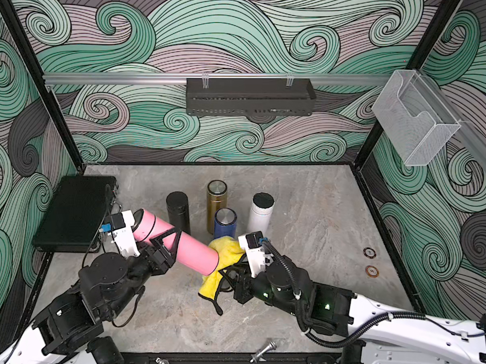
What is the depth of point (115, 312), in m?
0.496
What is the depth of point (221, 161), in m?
1.281
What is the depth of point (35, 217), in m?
0.978
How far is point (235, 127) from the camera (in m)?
1.140
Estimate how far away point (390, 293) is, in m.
0.886
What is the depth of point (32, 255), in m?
0.960
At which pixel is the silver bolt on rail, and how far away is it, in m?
(259, 356), 0.765 m
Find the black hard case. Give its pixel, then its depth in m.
(67, 196), 1.053 m
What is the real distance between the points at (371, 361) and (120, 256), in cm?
56.1
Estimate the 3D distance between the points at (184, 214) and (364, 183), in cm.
82.9
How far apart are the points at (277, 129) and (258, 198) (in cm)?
43.5
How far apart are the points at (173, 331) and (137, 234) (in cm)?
39.8
